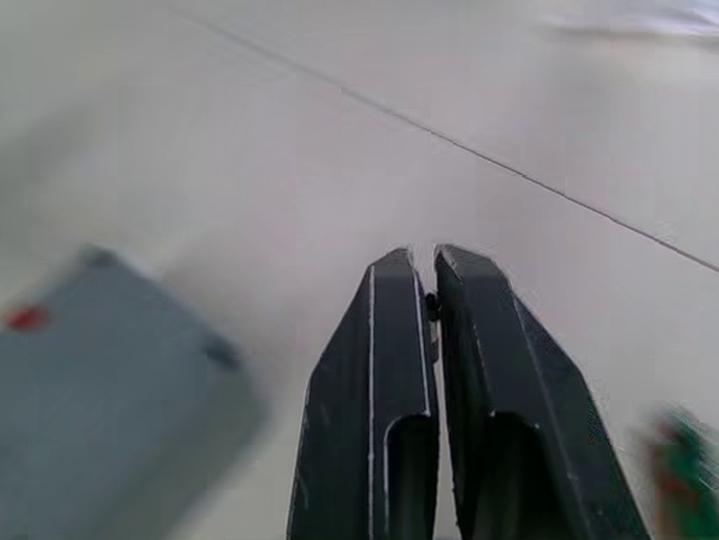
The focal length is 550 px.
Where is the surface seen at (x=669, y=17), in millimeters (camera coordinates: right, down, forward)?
(183, -149, 304)

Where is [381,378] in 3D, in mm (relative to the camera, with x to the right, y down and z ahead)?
(3, 13, 66)

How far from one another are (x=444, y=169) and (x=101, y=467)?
0.187m

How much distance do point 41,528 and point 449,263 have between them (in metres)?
0.124

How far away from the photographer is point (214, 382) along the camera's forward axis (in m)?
0.160

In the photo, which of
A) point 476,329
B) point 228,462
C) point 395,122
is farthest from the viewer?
point 395,122

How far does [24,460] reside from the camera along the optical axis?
0.150 meters

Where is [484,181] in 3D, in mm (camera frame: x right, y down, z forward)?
(59, -42, 255)

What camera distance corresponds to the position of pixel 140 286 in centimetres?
18.0

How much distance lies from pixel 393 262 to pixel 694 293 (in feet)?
0.572

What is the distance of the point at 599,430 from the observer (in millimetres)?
62

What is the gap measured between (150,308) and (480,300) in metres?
0.128

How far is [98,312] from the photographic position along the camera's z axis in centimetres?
17.6

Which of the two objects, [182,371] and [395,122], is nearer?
[182,371]

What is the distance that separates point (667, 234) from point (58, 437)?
0.761 feet

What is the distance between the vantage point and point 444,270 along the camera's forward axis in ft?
0.290

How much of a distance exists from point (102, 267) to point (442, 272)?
0.140 meters

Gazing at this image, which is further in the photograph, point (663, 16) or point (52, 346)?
point (663, 16)

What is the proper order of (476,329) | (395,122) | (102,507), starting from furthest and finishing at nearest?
(395,122) > (102,507) > (476,329)

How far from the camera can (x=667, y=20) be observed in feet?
0.993

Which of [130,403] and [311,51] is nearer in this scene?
[130,403]

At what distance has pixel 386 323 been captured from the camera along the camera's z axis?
73 mm

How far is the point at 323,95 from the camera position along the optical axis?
0.306 meters
